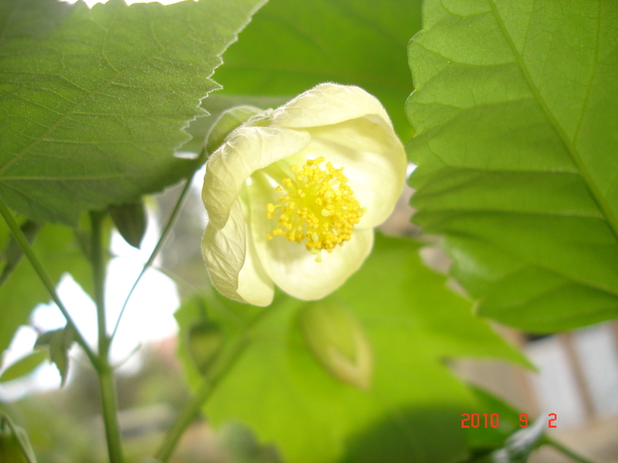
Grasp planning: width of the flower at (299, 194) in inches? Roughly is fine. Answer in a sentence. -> Side to side, the width of the flower at (299, 194) is about 2 inches.
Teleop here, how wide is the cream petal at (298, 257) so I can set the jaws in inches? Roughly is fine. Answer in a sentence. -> The breadth of the cream petal at (298, 257) is about 1 inch.
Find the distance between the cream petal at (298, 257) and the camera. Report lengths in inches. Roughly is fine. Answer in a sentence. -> Measured from the camera, the cream petal at (298, 257) is 6 inches away.
